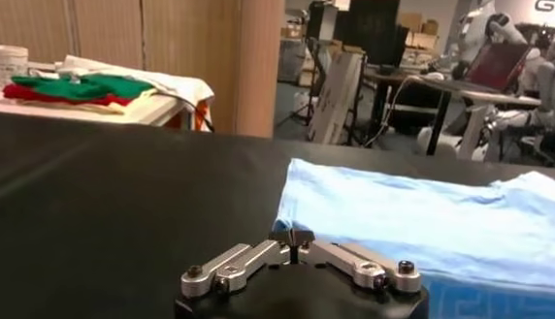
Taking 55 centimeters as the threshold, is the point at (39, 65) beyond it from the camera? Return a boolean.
True
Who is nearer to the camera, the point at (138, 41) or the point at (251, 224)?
point at (251, 224)
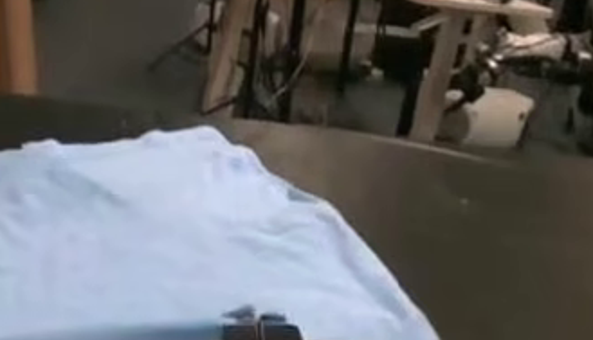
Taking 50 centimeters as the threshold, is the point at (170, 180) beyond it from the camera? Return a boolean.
False
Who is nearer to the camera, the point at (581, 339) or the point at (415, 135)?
point at (581, 339)
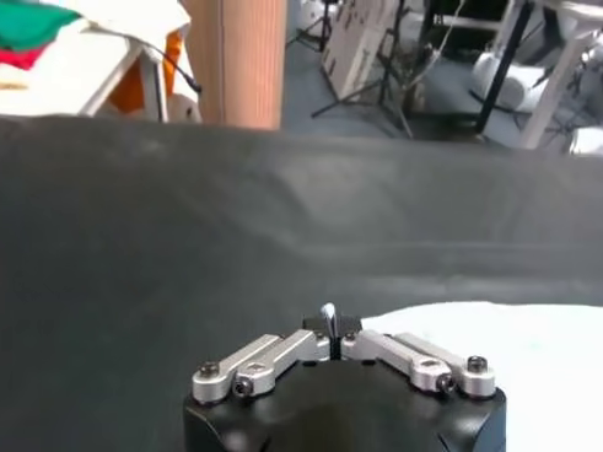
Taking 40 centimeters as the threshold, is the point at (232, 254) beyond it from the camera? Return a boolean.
False
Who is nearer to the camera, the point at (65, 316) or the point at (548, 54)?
point at (65, 316)
